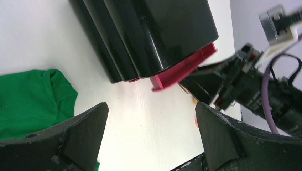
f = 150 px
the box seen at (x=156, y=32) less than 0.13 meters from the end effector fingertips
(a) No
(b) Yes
b
